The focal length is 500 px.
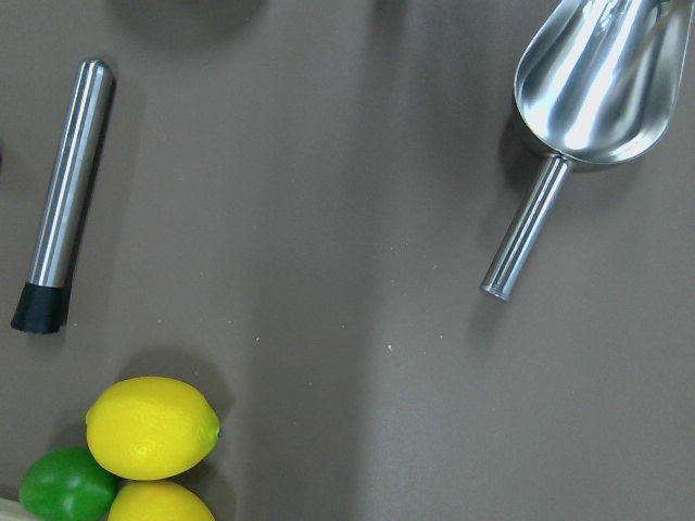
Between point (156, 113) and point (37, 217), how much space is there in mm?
125

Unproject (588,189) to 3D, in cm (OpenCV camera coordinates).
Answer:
(16.3, -4.7, 34.2)

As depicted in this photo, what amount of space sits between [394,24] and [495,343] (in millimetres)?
237

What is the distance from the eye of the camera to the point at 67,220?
0.369 meters

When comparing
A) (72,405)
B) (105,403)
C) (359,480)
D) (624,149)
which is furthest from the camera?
(72,405)

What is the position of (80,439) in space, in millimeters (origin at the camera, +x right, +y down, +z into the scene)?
(-206, 139, 385)

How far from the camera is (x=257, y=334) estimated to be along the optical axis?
0.369 meters

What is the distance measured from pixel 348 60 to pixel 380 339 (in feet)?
0.664

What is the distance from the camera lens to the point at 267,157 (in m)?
0.369

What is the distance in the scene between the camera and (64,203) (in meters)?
0.367

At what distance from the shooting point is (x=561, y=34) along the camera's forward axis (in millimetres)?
321

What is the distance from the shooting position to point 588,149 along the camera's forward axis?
31.7cm

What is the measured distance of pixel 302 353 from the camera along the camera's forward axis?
0.365 metres

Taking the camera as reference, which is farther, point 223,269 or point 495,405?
point 223,269

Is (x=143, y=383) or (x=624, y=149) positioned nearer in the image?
(x=624, y=149)

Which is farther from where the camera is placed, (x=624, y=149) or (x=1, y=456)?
(x=1, y=456)

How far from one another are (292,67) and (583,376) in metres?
0.299

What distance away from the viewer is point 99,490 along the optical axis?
0.343 metres

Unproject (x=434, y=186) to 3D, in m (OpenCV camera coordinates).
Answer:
(0.061, -0.051, 0.354)

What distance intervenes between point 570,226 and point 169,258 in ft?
0.948

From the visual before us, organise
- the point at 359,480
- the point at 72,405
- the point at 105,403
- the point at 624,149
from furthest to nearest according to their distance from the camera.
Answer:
the point at 72,405 → the point at 359,480 → the point at 105,403 → the point at 624,149

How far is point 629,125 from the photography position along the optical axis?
0.310 m

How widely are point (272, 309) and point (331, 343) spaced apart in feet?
0.165
